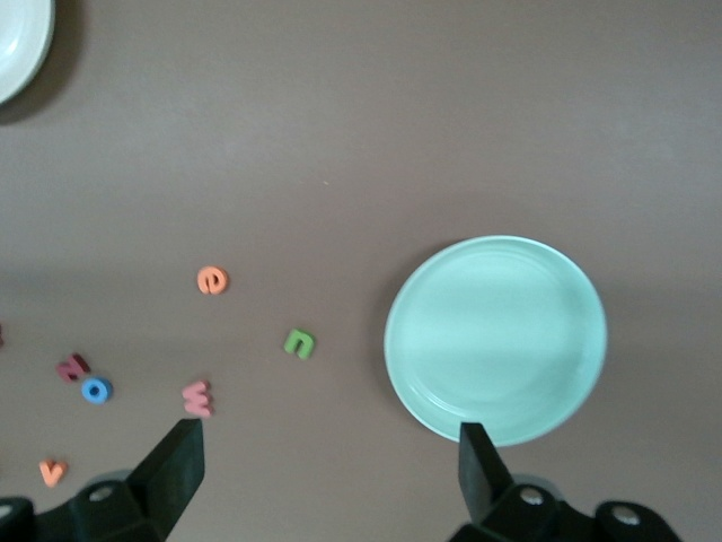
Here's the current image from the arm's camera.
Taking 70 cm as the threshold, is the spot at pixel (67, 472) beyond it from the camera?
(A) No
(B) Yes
A

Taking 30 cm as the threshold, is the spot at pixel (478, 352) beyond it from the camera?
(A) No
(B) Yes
B

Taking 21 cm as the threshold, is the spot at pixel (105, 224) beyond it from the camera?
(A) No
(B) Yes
B

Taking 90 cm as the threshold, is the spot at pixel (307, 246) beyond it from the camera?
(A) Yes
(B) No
B

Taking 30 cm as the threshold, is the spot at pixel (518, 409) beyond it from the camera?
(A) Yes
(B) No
A

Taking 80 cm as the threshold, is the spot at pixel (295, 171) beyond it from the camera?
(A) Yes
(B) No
B

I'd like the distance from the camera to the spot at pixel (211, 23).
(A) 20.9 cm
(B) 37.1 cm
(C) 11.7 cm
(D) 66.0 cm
B

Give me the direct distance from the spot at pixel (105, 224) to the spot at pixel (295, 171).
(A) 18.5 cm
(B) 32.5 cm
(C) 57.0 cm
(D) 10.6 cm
A

